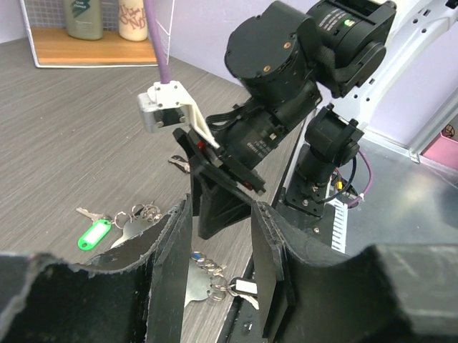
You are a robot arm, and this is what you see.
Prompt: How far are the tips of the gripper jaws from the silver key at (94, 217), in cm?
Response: 30.1 cm

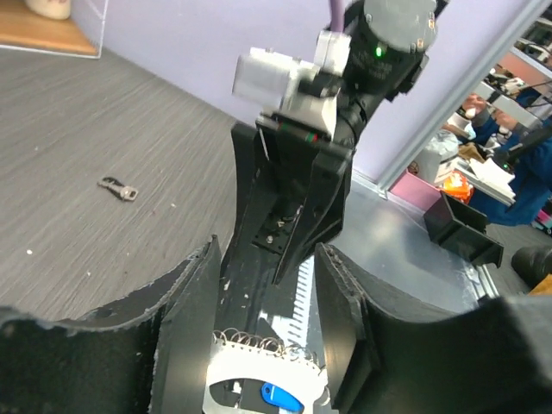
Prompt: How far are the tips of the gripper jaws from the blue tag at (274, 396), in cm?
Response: 27.1 cm

